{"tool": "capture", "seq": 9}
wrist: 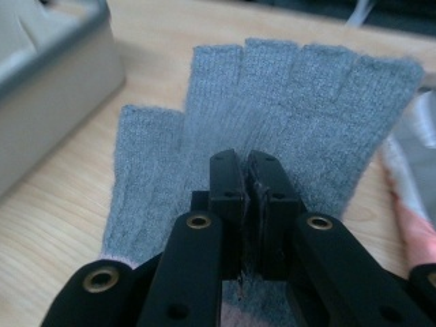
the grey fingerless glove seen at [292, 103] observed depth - 11.8 cm
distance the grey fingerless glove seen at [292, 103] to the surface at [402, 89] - 4.4 cm
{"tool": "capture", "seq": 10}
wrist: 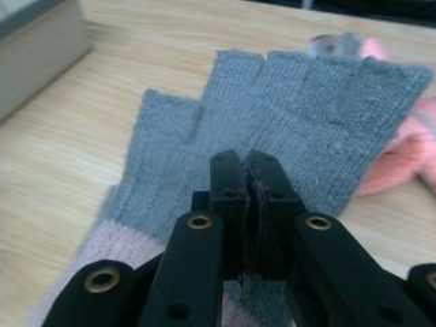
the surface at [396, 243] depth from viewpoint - 22.3 cm
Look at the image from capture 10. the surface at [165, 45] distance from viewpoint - 40.3 cm
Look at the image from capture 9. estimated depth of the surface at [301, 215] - 7.5 cm
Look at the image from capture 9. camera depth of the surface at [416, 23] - 139.5 cm
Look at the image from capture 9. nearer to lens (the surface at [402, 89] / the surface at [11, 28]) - the surface at [402, 89]
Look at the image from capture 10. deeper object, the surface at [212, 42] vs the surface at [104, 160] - the surface at [212, 42]
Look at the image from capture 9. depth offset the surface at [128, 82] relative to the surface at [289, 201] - 25.8 cm
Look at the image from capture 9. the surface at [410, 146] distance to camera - 22.3 cm
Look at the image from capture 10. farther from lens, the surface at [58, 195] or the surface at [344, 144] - the surface at [58, 195]
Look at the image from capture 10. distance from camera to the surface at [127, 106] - 32.7 cm
